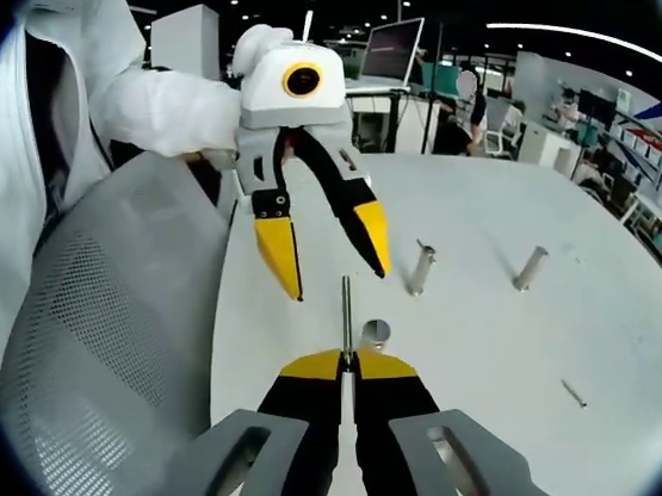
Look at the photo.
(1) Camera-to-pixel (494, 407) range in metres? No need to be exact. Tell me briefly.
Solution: Close to 0.16 m.
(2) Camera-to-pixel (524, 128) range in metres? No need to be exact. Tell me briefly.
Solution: Close to 2.33 m.
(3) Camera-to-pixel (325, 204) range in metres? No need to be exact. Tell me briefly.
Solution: Close to 0.42 m.
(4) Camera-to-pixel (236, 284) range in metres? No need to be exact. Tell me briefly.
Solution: Close to 0.28 m.
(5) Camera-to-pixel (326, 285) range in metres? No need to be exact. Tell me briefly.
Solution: Close to 0.29 m.
